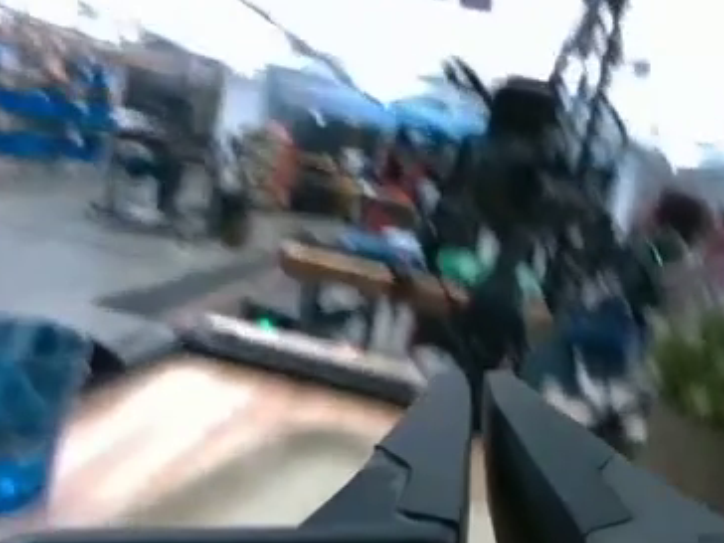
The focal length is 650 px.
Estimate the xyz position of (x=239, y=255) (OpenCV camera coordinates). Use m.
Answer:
(-0.889, -0.115, 4.912)

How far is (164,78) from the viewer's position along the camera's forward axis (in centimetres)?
485.5

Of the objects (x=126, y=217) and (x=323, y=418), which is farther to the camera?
(x=126, y=217)

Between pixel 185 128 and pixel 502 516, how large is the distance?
5099 millimetres

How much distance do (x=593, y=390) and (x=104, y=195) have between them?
4.830 m

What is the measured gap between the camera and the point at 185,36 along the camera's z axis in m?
4.789

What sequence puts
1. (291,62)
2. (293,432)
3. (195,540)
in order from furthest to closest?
(291,62) > (293,432) > (195,540)

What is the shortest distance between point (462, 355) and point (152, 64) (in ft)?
15.364

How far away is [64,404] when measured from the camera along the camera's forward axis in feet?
1.469

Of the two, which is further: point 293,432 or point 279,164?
point 279,164

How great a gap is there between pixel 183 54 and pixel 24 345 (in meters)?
4.745

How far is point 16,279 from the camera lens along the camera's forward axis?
11.755 feet

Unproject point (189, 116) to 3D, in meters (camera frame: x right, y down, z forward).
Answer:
(-1.234, -1.127, 4.880)

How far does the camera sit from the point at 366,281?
5.589ft

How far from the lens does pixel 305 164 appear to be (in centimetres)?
479.6

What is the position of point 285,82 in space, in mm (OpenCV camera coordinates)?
(-532, -1352, 4739)

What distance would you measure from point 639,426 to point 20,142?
502.4cm

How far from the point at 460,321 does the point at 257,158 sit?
4312mm

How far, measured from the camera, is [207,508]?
0.474 metres

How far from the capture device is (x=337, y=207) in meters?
4.808

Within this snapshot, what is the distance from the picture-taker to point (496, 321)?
0.705m

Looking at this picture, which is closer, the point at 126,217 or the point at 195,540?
the point at 195,540

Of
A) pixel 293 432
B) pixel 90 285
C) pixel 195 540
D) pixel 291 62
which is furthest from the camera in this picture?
pixel 291 62
